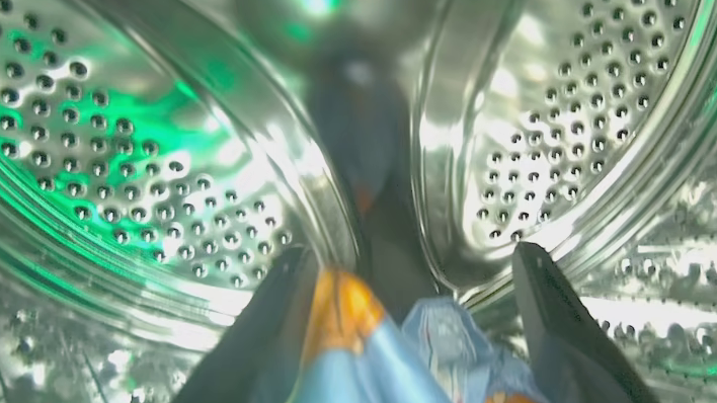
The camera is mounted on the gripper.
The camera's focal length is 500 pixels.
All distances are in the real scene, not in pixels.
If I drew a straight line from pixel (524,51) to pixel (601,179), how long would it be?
around 10.6 cm
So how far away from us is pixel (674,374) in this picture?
around 26.2 cm
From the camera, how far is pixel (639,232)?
around 31.2 cm
